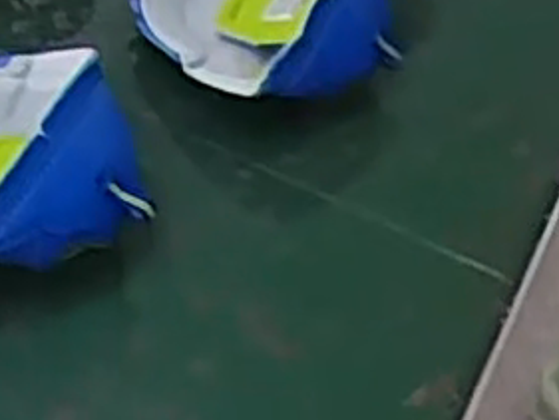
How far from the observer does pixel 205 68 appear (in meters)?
0.664

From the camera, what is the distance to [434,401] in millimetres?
582

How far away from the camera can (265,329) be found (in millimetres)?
606

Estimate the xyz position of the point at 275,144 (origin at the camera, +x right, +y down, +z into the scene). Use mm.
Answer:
(-2, -34, 657)

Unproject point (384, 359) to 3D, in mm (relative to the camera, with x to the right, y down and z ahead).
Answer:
(49, 69, 597)

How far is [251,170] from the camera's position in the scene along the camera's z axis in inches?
25.73

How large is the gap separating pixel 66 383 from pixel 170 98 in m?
0.171

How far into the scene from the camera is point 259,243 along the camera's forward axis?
630 millimetres

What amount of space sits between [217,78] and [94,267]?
0.122 meters

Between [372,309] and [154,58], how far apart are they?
0.589 ft

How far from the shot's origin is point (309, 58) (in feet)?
2.158

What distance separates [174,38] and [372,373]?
213 millimetres

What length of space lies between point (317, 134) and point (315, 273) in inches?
3.24

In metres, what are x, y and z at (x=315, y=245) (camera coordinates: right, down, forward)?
(0.017, 0.018, 0.631)

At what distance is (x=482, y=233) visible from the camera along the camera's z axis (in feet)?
2.126

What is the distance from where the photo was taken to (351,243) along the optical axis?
0.634 meters

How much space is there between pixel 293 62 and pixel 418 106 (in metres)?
0.077

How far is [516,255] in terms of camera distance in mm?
639
